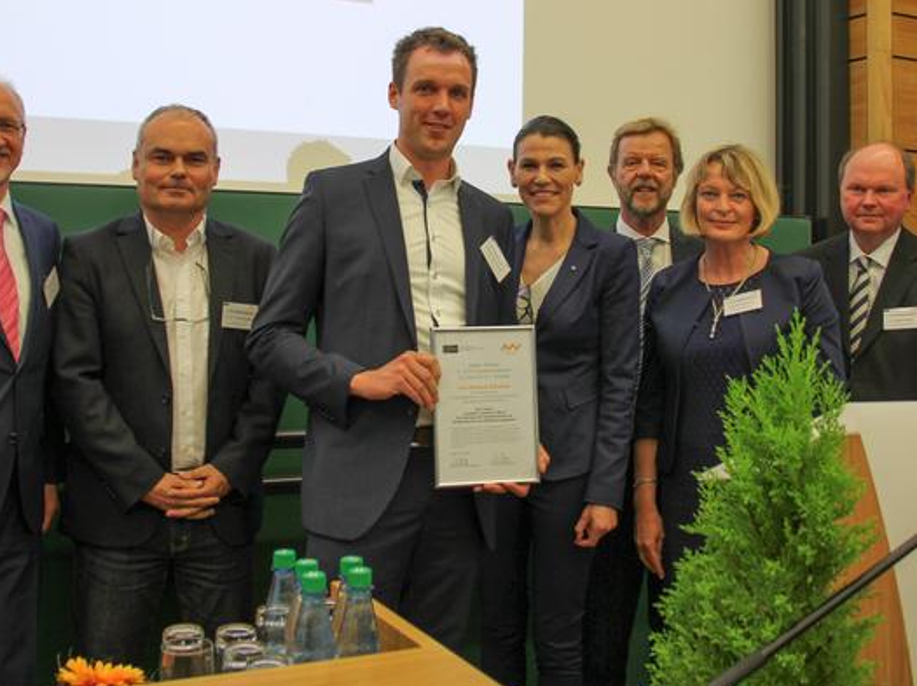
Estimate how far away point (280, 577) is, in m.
1.475
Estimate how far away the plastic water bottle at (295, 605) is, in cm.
135.6
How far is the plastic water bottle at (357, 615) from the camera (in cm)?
137.8
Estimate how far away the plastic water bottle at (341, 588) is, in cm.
140.9
